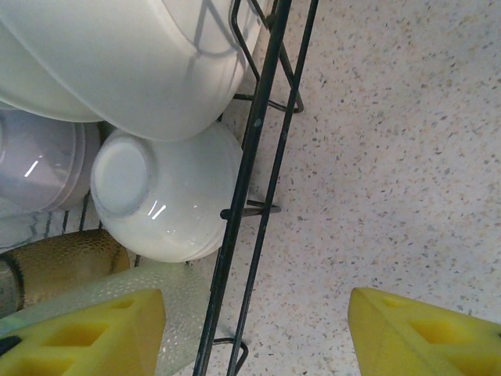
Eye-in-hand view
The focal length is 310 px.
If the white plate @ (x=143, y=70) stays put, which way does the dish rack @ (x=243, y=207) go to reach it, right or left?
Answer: left
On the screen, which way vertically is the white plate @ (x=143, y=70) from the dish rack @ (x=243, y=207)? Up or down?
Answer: up
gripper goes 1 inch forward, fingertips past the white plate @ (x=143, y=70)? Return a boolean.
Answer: False
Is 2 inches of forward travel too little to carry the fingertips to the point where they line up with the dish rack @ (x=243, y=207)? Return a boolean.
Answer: False
